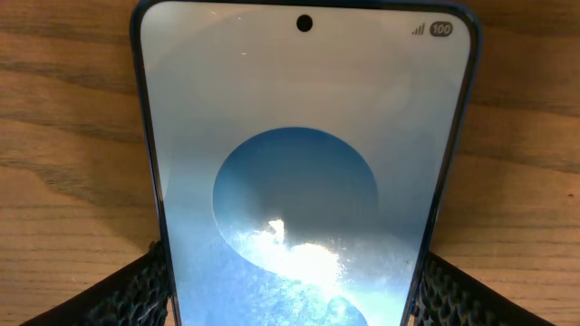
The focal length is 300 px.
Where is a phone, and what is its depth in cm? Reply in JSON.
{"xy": [303, 94], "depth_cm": 6.5}
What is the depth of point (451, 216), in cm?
8.7
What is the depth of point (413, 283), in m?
0.09
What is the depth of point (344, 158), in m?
0.07
